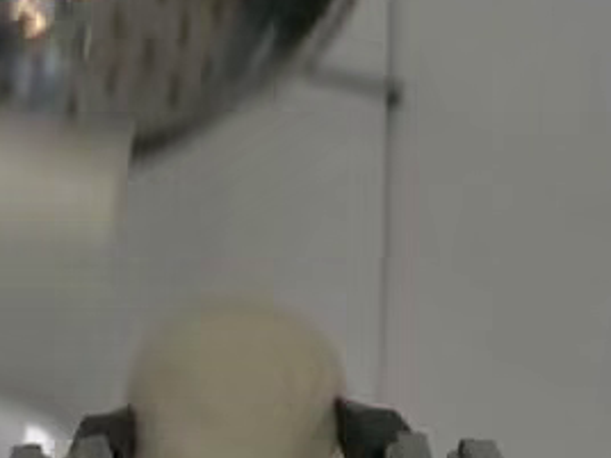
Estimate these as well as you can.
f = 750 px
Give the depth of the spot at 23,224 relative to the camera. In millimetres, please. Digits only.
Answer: 280
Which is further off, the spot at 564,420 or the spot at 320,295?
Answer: spot at 320,295
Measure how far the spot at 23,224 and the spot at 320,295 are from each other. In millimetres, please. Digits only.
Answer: 323
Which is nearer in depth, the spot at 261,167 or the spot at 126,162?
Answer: spot at 126,162
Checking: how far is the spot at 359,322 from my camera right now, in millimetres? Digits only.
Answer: 591
